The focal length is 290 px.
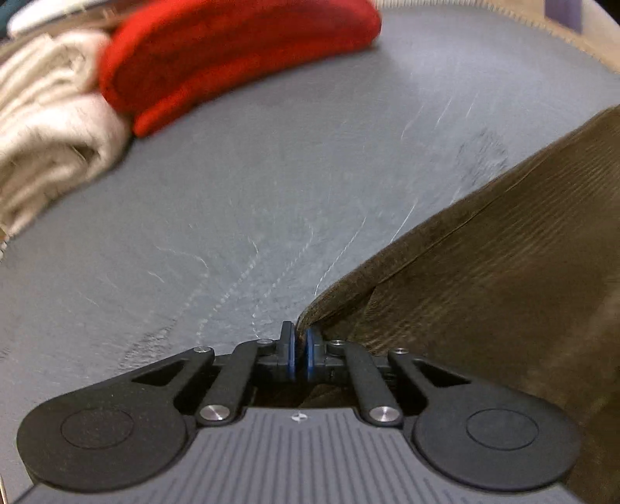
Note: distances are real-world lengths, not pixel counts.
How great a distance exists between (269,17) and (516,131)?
0.421 meters

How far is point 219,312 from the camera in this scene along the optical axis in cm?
26.0

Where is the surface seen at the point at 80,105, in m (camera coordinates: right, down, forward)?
(-0.418, -0.289, 0.357)

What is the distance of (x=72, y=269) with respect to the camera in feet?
1.205

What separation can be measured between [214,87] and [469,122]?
0.432m

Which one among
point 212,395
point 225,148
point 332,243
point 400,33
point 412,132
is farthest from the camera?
point 400,33

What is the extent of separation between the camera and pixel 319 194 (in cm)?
30.9

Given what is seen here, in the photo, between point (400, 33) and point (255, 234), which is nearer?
point (255, 234)

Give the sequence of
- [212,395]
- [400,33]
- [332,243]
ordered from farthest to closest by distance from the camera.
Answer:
[400,33], [332,243], [212,395]

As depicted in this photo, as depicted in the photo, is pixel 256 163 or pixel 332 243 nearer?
pixel 332 243

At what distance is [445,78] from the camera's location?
0.395 metres

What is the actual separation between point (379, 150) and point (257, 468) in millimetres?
345

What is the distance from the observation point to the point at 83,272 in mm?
353

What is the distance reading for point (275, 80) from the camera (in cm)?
51.2

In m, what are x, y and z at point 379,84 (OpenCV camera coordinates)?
(0.129, -0.301, 0.417)

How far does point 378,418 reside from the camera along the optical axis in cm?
6.1

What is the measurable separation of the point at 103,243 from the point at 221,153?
23.4 cm

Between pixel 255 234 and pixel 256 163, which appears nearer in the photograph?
pixel 255 234

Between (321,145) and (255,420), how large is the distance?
350 mm

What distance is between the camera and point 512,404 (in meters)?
0.056

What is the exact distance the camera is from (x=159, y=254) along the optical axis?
0.322 m

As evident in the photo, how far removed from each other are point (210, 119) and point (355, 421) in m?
0.559

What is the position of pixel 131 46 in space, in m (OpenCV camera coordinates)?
(-0.291, -0.360, 0.317)
